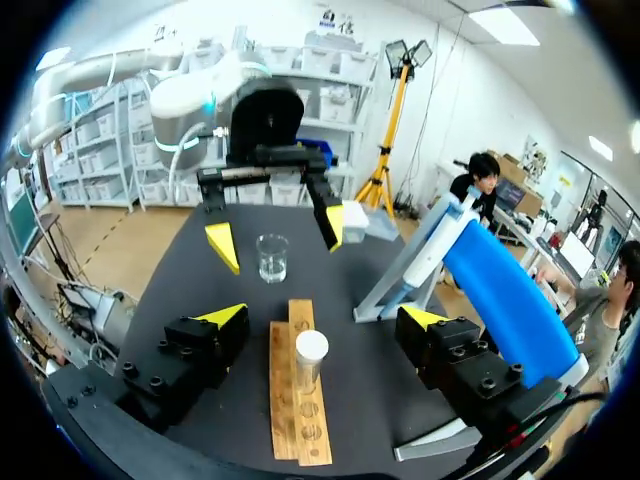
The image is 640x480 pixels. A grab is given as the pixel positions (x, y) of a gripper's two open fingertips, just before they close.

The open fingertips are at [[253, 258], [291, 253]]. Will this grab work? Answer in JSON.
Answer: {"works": true}

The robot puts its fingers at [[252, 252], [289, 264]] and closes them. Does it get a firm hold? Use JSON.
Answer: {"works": true}

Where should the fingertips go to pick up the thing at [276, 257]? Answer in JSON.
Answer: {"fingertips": [[252, 256], [292, 255]]}

